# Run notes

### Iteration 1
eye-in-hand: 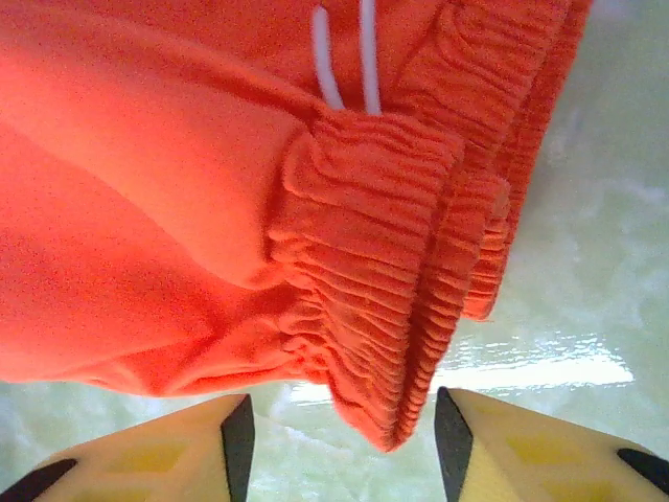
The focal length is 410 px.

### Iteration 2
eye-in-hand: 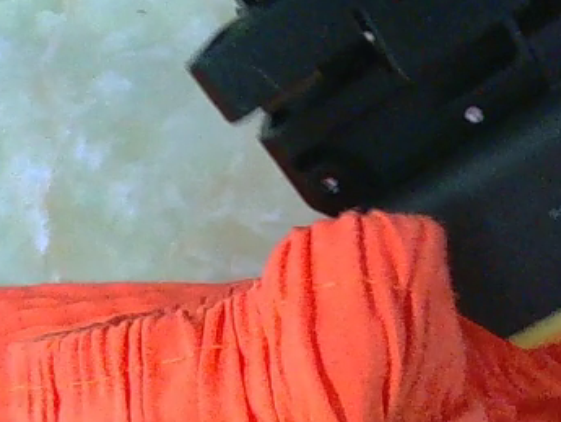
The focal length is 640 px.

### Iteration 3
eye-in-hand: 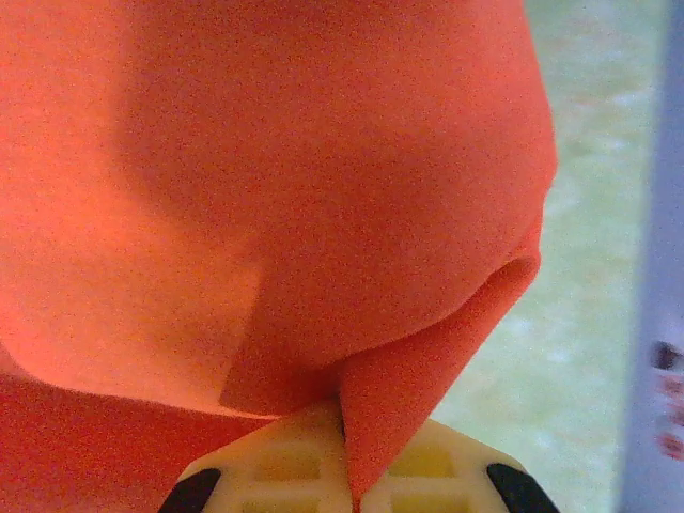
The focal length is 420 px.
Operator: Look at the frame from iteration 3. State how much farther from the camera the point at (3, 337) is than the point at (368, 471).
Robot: Approx. 6.4 centimetres
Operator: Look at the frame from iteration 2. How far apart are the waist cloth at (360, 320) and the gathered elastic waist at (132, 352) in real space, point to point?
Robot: Approx. 4.6 centimetres
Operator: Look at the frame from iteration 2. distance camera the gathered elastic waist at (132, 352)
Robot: Approx. 11.0 centimetres
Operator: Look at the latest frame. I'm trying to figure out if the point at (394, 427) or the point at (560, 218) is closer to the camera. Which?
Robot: The point at (394, 427)
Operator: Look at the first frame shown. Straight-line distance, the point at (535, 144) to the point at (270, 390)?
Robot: Approx. 17.3 centimetres
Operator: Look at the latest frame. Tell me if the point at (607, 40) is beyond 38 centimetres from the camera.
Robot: No
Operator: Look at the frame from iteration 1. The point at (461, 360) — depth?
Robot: Approx. 17.8 centimetres
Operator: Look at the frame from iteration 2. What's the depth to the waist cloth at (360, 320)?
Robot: Approx. 8.3 centimetres
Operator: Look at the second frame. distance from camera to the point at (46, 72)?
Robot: Approx. 25.9 centimetres
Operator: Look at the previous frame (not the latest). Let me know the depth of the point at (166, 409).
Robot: Approx. 10.4 centimetres
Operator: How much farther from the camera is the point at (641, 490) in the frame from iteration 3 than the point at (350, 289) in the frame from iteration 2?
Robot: 27.2 centimetres
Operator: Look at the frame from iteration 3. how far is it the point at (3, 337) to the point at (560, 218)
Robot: Approx. 25.1 centimetres
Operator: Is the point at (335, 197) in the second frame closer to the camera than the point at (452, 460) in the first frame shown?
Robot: No
